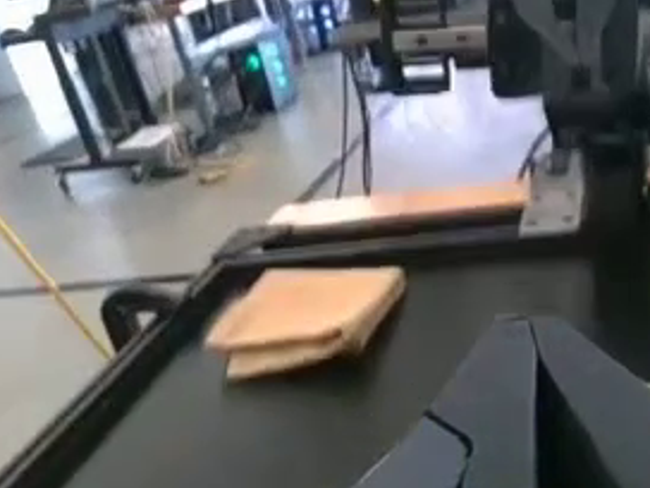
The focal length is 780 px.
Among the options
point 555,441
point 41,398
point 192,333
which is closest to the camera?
point 555,441

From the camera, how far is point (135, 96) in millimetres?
5024

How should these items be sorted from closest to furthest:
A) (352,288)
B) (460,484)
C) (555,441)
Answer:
(460,484)
(555,441)
(352,288)

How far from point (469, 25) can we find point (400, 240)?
0.312m

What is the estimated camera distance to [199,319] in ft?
2.263

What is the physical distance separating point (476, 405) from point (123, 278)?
10.619ft

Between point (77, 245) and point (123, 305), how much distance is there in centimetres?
316.5

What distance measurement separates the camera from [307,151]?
4145mm

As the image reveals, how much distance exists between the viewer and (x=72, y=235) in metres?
3.904

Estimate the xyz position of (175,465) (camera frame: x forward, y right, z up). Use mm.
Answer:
(509, -90, -137)

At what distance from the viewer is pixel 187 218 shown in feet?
12.098

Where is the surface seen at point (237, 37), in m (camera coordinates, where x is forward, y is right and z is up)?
(5.029, -0.529, 1.312)

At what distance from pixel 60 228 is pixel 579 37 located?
3923mm

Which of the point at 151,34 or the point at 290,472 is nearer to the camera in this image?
the point at 290,472

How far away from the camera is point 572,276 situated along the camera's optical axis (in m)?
0.571

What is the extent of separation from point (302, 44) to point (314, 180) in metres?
2.112

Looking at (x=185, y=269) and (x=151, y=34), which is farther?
(x=151, y=34)

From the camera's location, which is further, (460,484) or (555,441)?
(555,441)

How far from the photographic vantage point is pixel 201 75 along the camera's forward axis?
493.5 centimetres

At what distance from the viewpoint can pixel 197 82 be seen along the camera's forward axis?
4.886 metres

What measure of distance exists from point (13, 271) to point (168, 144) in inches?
47.82

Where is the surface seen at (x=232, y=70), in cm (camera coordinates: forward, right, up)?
(510.5, -56.4, 111.4)

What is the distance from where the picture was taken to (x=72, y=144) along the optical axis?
530.5cm
